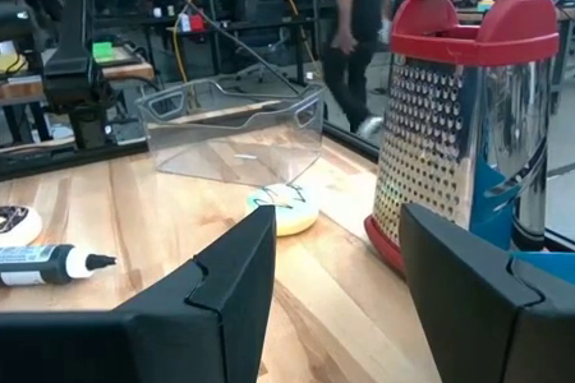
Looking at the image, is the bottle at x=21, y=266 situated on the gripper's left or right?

left

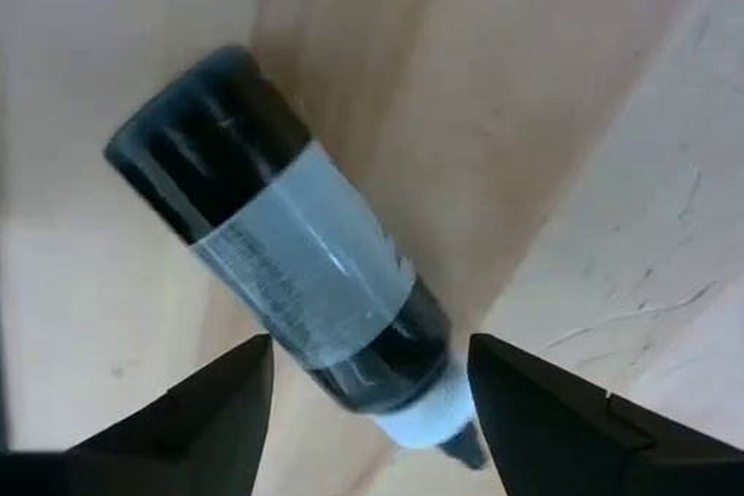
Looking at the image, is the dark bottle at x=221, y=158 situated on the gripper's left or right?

left

